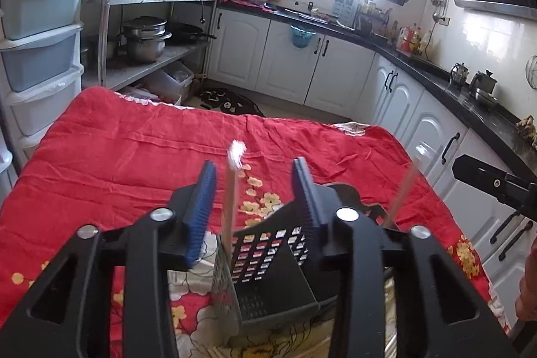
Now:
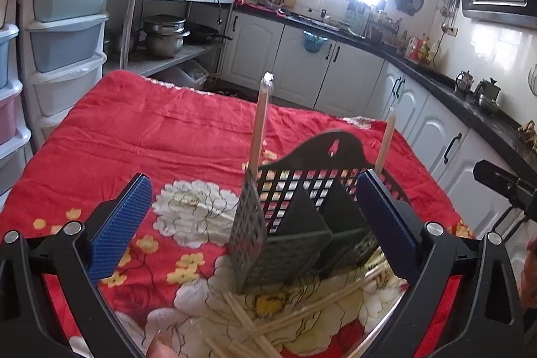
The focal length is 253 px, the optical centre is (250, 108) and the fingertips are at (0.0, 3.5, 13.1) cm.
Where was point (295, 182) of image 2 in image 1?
[278, 240]
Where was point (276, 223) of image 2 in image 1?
[259, 276]
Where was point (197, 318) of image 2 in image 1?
out of view
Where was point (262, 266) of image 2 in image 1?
[245, 327]
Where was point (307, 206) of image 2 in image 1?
[290, 266]
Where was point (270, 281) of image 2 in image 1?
[257, 332]
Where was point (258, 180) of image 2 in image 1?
[234, 244]
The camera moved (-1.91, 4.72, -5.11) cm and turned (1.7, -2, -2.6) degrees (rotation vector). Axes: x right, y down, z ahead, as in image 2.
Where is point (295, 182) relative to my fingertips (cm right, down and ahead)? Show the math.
Same point in image 1: (278, 240)
Lens distortion: too large to triangulate
Depth ≈ 24.7 cm
Right of the camera ≈ 4.6 cm
Down from the camera ≈ 7.6 cm
Offset = (right, down, depth) - fingertips = (4.6, 7.6, 24.7) - (0.0, 3.5, 13.1) = (4.6, 4.1, 11.6) cm
Would closing now pinch that exact spot? no
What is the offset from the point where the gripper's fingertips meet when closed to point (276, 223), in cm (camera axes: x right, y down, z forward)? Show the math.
Same point in image 1: (259, 276)
Lens distortion: too large to triangulate
Depth ≈ 27.3 cm
Right of the camera ≈ 3.1 cm
Down from the camera ≈ 13.4 cm
Offset = (right, down, depth) - fingertips = (3.1, 13.4, 27.3) - (0.0, 3.5, 13.1) = (3.1, 9.9, 14.2) cm
Would closing now pinch that exact spot? no
